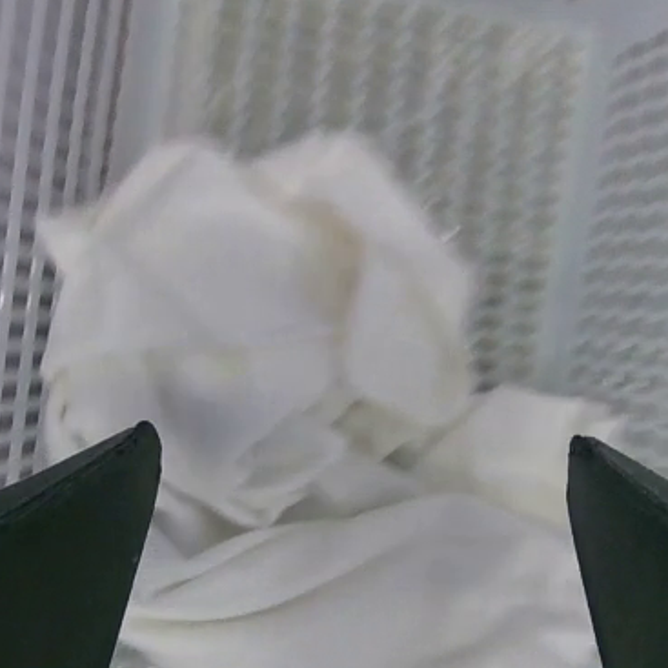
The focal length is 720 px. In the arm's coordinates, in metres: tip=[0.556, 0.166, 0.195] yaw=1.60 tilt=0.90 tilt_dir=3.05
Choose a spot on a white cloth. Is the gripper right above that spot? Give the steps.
White cloth: at (352, 577)
Spot straight below the gripper: (332, 417)
Gap right in the image ≈ 0.007 m
Gap up in the image ≈ -0.056 m
Image right, in the arm's axes = (cos(yaw), sin(yaw)) = (cos(1.60), sin(1.60)) = (-0.029, 1.000)
Image up, in the arm's axes = (-sin(yaw), cos(yaw)) = (-1.000, -0.029)
Move = gap right · image right + gap up · image up = 0.007 · (-0.029, 1.000) + (-0.056) · (-1.000, -0.029) = (0.056, 0.009) m
Goal = tip + move = (0.556, 0.166) + (0.056, 0.009) = (0.612, 0.175) m
Length of the move = √(0.056² + 0.009²) = 0.057 m
Lined up (within 0.02 m)? 0.057 ≥ 0.02, so no
